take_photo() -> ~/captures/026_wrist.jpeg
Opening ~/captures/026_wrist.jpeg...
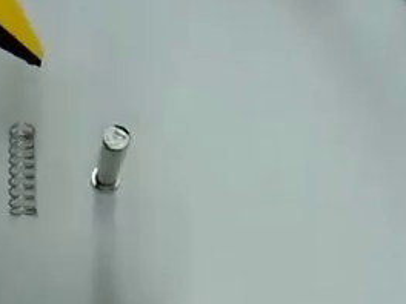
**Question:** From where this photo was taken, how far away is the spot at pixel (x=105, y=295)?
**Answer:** 154 mm

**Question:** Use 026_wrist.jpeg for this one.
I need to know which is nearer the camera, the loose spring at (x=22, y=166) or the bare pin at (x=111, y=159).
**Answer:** the bare pin

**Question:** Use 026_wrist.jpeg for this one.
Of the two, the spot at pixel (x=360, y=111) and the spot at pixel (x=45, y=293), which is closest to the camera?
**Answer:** the spot at pixel (x=45, y=293)

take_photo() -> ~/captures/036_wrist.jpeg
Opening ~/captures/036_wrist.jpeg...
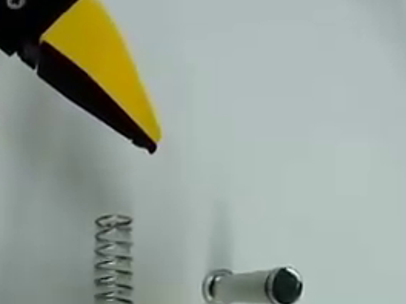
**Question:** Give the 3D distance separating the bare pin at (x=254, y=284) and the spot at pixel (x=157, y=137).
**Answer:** 53 mm

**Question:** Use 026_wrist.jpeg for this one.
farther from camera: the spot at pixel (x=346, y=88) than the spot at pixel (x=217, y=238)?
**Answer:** yes

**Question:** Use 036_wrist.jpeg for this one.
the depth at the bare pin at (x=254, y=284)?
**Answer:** 92 mm

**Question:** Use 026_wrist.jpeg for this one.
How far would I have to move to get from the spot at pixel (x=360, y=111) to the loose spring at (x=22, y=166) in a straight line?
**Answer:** 298 mm

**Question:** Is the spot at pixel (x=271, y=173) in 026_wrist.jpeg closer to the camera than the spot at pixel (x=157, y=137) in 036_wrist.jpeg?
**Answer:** no

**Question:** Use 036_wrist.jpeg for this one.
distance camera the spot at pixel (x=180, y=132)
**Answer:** 161 mm

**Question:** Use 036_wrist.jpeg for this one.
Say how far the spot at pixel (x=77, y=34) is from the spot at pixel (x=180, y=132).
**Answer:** 87 mm

